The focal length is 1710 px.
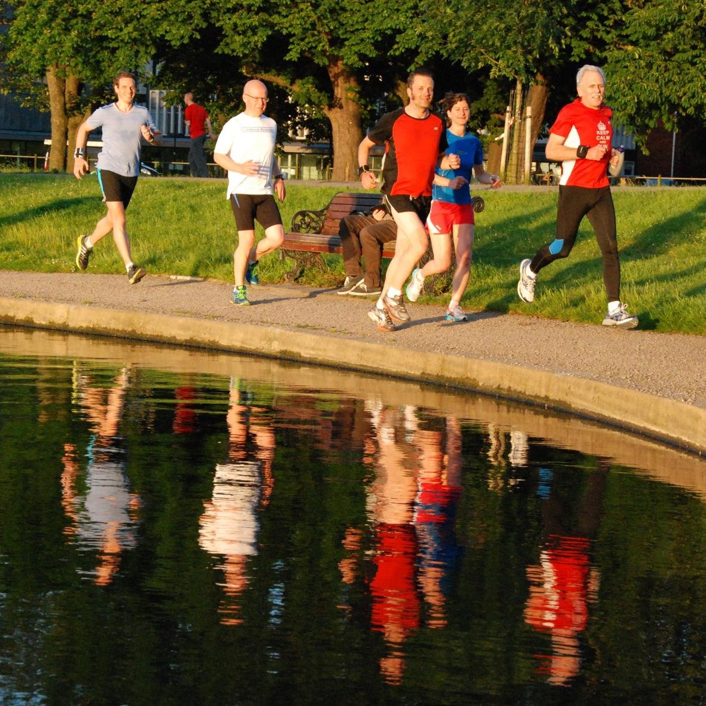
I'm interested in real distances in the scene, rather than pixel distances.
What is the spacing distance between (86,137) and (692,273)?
629 cm

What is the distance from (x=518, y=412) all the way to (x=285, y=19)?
1408 inches

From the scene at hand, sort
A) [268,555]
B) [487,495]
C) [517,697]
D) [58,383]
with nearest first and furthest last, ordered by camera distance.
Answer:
1. [517,697]
2. [268,555]
3. [487,495]
4. [58,383]

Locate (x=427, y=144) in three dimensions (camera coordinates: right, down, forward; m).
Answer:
(0.56, -1.57, 12.88)

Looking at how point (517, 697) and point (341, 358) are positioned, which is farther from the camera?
point (341, 358)

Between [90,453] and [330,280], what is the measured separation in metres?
9.41

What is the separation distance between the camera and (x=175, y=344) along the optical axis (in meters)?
13.7

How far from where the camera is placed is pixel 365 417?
32.1ft

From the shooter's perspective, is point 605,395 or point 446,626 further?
point 605,395

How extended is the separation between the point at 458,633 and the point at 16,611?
1358mm

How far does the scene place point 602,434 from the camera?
9.53m

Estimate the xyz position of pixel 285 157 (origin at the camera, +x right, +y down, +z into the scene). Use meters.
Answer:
(-2.98, -8.66, 75.62)

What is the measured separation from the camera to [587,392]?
33.6 ft

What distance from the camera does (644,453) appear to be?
8867 millimetres

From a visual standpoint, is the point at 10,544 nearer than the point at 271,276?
Yes

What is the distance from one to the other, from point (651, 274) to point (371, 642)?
13.0m

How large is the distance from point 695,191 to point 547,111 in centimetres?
2362

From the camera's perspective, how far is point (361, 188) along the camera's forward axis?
2994 centimetres

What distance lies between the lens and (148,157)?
78750 millimetres

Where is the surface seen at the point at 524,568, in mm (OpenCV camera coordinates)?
(609, 765, 6062)

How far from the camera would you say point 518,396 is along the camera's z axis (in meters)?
10.9

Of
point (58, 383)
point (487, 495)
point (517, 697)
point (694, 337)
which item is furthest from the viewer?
point (694, 337)

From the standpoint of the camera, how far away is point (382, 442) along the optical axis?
891cm
